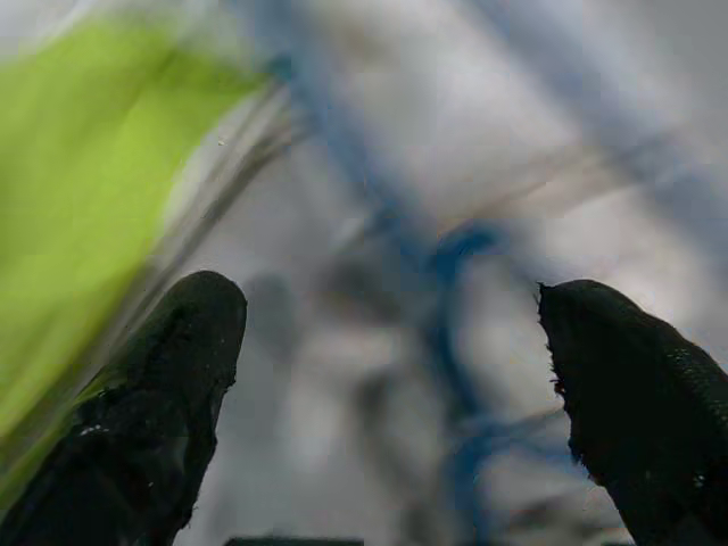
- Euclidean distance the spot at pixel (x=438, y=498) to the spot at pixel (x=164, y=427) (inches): 3.7
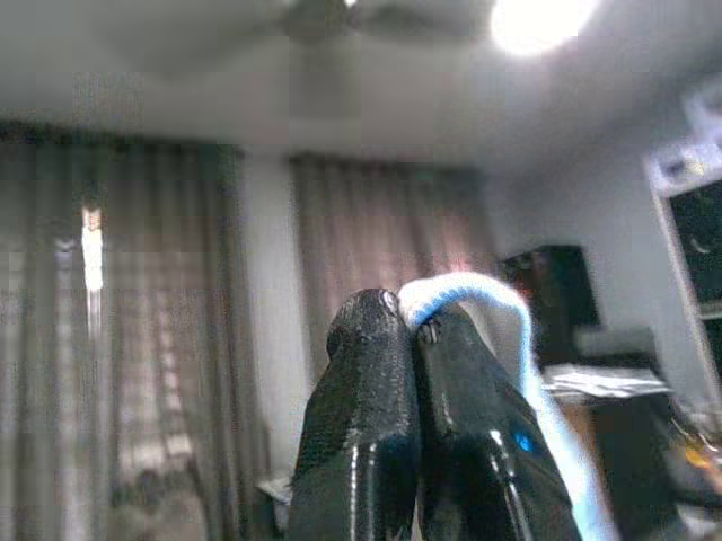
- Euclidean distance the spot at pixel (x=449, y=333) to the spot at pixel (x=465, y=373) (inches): 0.4
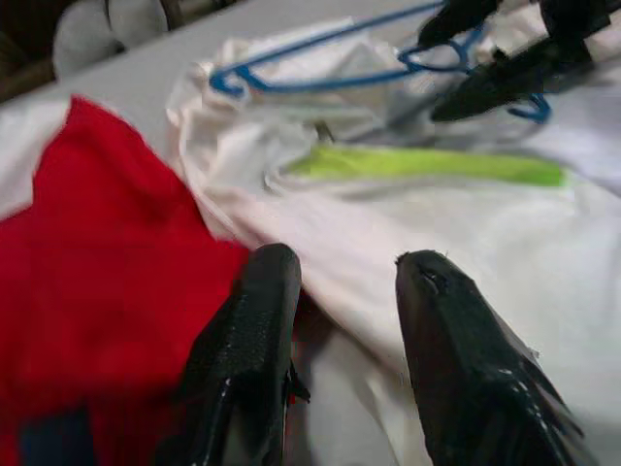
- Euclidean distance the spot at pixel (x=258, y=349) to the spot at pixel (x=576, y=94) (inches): 12.7
